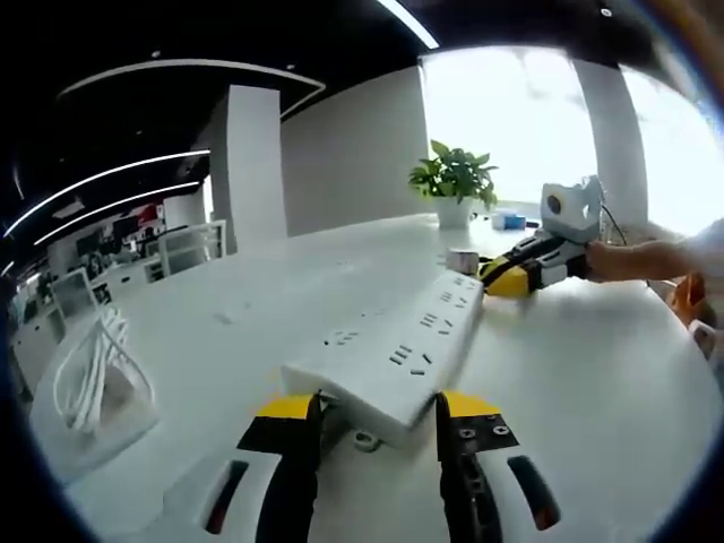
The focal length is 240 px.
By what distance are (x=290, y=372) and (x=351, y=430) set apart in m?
0.04

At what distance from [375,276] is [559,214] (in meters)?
0.26

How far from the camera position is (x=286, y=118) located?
2.87 m

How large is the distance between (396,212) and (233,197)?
6.192ft

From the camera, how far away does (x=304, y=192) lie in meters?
3.09

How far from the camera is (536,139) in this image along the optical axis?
4.647 ft

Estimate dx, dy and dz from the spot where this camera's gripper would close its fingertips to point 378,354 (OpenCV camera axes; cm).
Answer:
(0.5, -1.3, 0.0)

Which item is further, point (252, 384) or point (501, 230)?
point (501, 230)

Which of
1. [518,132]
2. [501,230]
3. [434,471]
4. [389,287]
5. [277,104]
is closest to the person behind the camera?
[434,471]

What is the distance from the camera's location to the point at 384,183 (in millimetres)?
2424

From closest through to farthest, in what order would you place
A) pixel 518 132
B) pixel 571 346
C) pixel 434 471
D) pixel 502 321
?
pixel 434 471 → pixel 571 346 → pixel 502 321 → pixel 518 132

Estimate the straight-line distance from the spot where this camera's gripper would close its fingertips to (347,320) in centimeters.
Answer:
10.6

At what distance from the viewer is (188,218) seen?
3.73 metres

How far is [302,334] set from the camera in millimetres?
207

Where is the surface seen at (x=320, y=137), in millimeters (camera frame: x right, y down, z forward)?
(-688, -1931, 2671)

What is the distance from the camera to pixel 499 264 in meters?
0.23

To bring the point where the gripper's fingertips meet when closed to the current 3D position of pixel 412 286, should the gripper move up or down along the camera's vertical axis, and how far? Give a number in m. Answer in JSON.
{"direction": "up", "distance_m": 0.047}

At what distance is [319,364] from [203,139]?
4667 mm

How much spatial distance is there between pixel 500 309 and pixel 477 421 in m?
0.17

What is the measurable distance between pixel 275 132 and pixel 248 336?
3218 millimetres

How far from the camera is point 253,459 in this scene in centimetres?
5.6

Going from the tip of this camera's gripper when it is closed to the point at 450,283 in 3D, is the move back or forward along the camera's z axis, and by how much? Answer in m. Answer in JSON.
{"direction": "forward", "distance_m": 0.094}

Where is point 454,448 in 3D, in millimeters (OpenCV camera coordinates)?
(28, 56, 64)

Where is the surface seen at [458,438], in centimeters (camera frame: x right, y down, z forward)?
(3.1, 5.6, 6.9)

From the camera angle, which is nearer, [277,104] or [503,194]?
[503,194]

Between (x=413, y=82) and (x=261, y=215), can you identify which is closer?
(x=413, y=82)

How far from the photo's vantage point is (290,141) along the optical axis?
2.97 m
